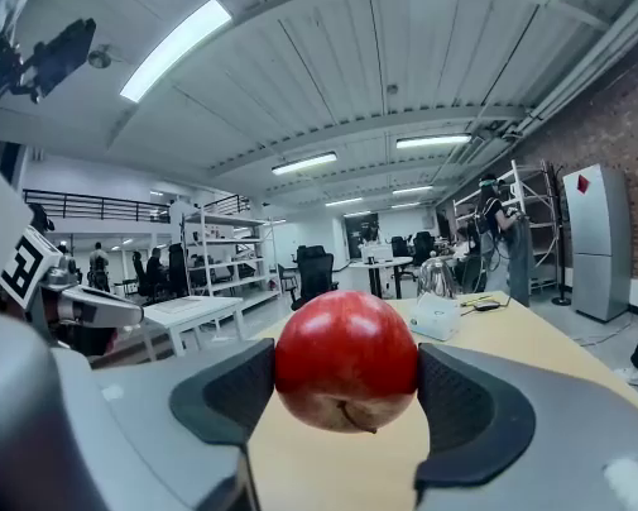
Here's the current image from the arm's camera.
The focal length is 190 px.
> How far off is the spot at column 196, row 261 from whoever took this picture, in feet?
Approx. 10.3 ft.
> Using depth, how far is the spot at column 215, row 323 from the spot at column 439, row 332, in feet?
Approx. 11.3 ft.
> Which one's nearer, the spot at column 215, row 323 or the spot at column 439, row 332?
The spot at column 439, row 332.
> From the camera, how far is the spot at column 254, row 328, in feet?
Approx. 9.4 ft.
> Hey, which is nearer the camera, the spot at column 388, row 124 or the spot at column 214, row 151?
The spot at column 388, row 124.
> Let me know the depth of the spot at column 450, row 154. Use feet.
Approx. 10.2 ft.
> How far is it from the spot at column 254, row 328 over to the spot at column 388, row 124, in feet?
Approx. 11.7 ft.
